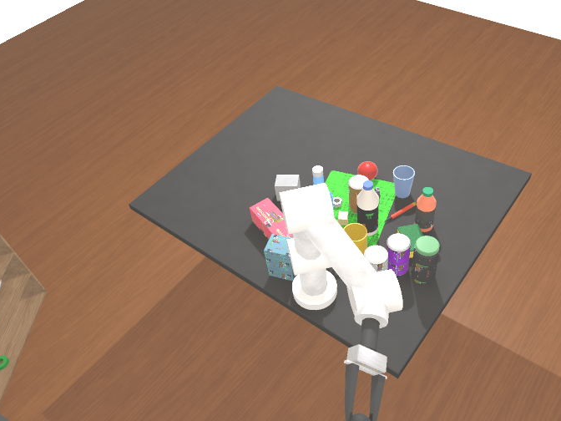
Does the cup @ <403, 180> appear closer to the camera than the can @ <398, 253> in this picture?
Nope
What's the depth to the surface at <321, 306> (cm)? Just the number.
141
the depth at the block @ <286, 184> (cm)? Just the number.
168
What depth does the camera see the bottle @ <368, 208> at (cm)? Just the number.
149
